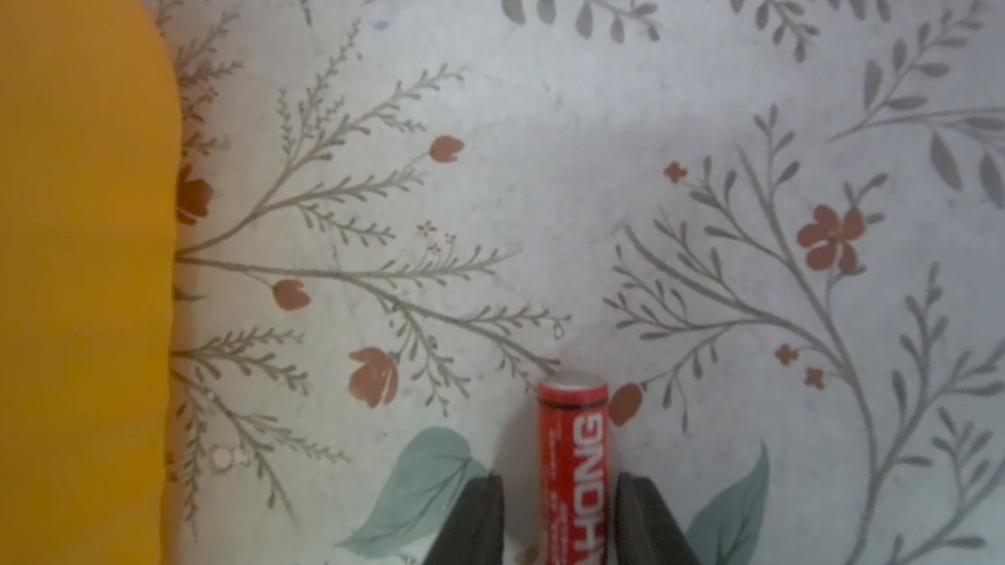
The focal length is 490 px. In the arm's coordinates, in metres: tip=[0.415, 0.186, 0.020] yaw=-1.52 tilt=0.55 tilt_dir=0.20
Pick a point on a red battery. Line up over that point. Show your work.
Red battery: at (572, 430)
Spot straight below the gripper: (560, 509)
Offset right in the picture ≈ 0.003 m
Offset up in the picture ≈ 0.017 m
Picture right, in the arm's axes = (cos(yaw), sin(yaw)) = (cos(-1.52), sin(-1.52)) = (0.051, -0.999)
Picture up, in the arm's axes = (-sin(yaw), cos(yaw)) = (0.999, 0.051)
Move = offset right × picture right + offset up × picture up = 0.003 × (0.051, -0.999) + 0.017 × (0.999, 0.051) = (0.017, -0.002) m
Target = tip + move = (0.415, 0.186) + (0.017, -0.002) = (0.432, 0.184) m
Length of the move = √(0.017² + (-0.002)²) = 0.017 m
Lined up before the move (within 0.02 m)? 0.017 < 0.02, so yes
